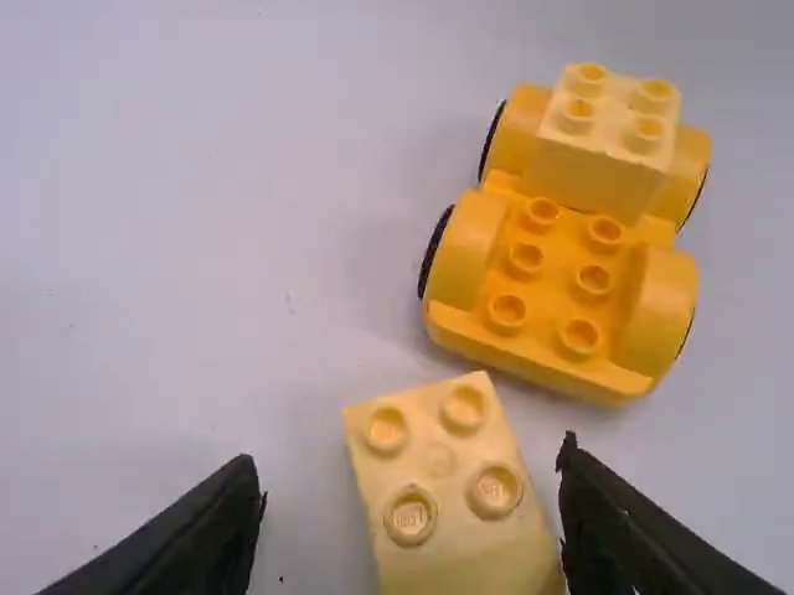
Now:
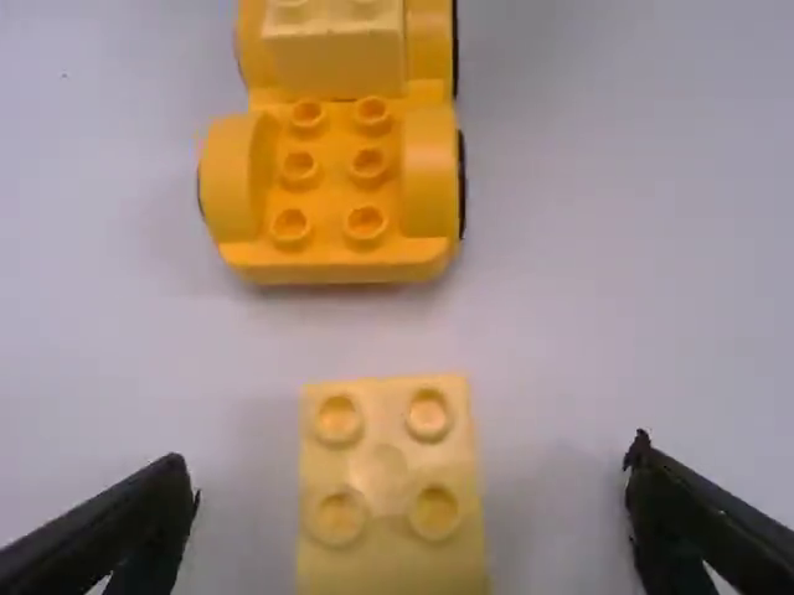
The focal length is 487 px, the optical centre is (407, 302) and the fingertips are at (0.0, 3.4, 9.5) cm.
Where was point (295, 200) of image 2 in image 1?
[516, 288]
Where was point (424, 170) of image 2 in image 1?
[660, 309]
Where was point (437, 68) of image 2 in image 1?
[674, 212]
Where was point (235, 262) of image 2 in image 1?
[439, 323]
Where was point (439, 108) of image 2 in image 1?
[676, 252]
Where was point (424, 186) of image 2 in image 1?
[654, 324]
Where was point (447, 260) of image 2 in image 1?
[642, 399]
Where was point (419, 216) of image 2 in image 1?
[637, 349]
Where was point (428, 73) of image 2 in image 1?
[664, 213]
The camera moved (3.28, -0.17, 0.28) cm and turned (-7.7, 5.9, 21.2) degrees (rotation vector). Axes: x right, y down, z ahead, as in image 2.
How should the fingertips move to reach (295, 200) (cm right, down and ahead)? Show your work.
Match in image 1: (516, 288)
Lens distortion: small
Without the rotation = (516, 288) rotated by (7.7, -5.9, -21.2) degrees = (442, 194)
Parallax in x = 442 - 295 = 147 px
Pixels from centre = 442 - 407 = 35 px
Depth = (focal length * move right - pixels from centre * move ahead) / parallax = (487 * 3.28 - 35 * 0.28) / 147 = (1597.36 - 9.8) / 147 = 1587.56 / 147 = 10.8 cm
Right of the camera = (x - centre x) * depth / focal length = (295 - 407) * 10.8 / 487 = -2.5 cm
Down from the camera = (y - centre y) * depth / focal length = (200 - 302) * 10.8 / 487 = -2.3 cm
From the fingertips = (right, down, depth) - fingertips = (-2.5, -2.3, 10.8) - (0.0, 3.4, 9.5) = (-2.5, -5.7, 1.3) cm
Is that point where the fingertips would close? no
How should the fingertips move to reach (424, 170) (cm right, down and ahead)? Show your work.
Match in image 1: (660, 309)
Lens distortion: small
Without the rotation = (660, 309) rotated by (7.7, -5.9, -21.2) degrees = (579, 165)
Parallax in x = 579 - 424 = 155 px
Pixels from centre = 579 - 407 = 172 px
Depth = (focal length * move right - pixels from centre * move ahead) / parallax = (487 * 3.28 - 172 * 0.28) / 155 = (1597.36 - 48.16) / 155 = 1549.2 / 155 = 10.0 cm
Right of the camera = (x - centre x) * depth / focal length = (424 - 407) * 10.0 / 487 = 0.3 cm
Down from the camera = (y - centre y) * depth / focal length = (170 - 302) * 10.0 / 487 = -2.7 cm
From the fingertips = (right, down, depth) - fingertips = (0.3, -2.7, 10.0) - (0.0, 3.4, 9.5) = (0.3, -6.1, 0.5) cm
Is that point where the fingertips would close? no
